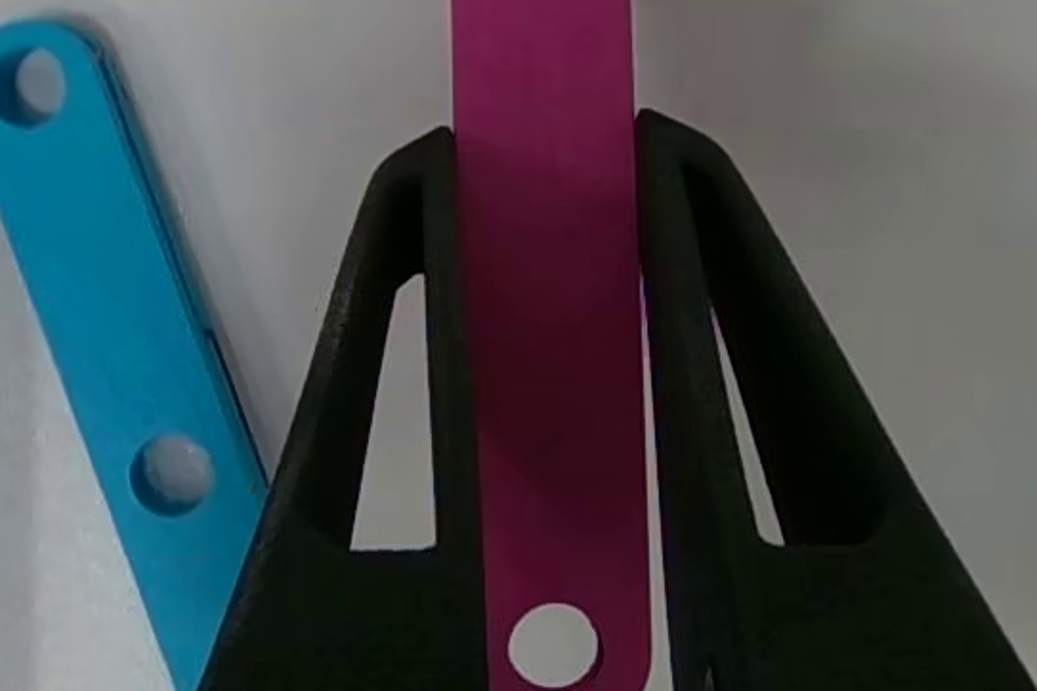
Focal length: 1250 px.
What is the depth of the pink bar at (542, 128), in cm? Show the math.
Actual span ≈ 1.7 cm
Edges: (457, 131), (633, 125)
Apparent span = √((633 - 457)² + (131 - 125)²) = 176 px
Depth = focal length · actual span / apparent span = 1250 · 1.7 / 176 = 12.1 cm
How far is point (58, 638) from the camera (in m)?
0.156
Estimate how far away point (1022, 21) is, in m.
0.148
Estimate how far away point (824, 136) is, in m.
0.150
